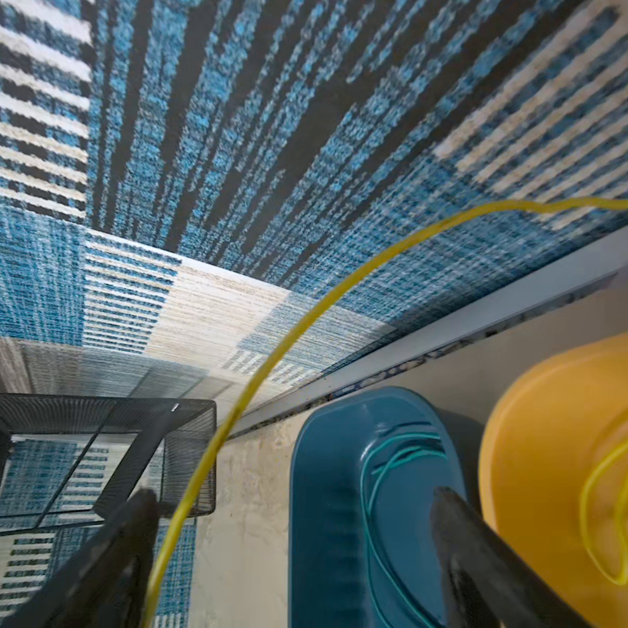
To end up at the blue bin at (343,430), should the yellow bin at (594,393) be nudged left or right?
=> left
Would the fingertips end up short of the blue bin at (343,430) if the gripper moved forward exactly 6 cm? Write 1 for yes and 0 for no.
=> 1
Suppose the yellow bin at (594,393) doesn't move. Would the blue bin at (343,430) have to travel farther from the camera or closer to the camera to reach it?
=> closer
